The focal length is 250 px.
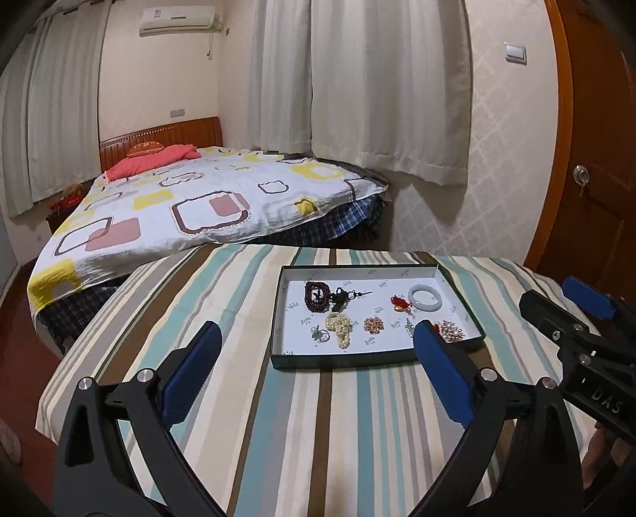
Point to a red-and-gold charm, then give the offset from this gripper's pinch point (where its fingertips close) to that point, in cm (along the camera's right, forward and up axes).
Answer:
(400, 303), offset (14.8, 29.1, -5.0)

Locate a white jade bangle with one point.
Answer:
(425,298)

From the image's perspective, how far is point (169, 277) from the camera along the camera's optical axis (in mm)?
477

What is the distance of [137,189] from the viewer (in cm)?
98.7

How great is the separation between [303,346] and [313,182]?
2.574ft

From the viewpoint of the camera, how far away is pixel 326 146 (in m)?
1.21

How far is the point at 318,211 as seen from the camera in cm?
90.4

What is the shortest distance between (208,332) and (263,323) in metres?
0.30

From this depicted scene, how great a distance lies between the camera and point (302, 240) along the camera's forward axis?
0.94 m

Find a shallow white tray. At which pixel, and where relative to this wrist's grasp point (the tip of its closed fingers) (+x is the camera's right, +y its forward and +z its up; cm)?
(286, 318), offset (-5.2, 26.3, -6.7)

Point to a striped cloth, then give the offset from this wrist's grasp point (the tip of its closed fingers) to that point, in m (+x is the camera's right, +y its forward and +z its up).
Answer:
(350, 418), offset (0.039, 0.116, -0.159)

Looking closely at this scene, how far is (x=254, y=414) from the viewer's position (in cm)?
24.5

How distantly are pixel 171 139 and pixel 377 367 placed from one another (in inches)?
105.81

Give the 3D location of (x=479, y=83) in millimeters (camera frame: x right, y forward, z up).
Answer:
(607, 592, 653)

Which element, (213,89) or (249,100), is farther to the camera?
(213,89)

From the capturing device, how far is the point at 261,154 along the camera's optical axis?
1.59 m

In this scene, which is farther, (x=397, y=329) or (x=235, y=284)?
(x=235, y=284)

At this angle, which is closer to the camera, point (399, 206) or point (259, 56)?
point (399, 206)

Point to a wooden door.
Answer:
[596, 179]

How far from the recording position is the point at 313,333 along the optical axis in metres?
0.37

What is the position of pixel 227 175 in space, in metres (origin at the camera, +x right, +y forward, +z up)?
(-0.439, 1.080, 0.392)

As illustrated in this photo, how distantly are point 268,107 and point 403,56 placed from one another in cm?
94.1

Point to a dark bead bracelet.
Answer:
[317,296]
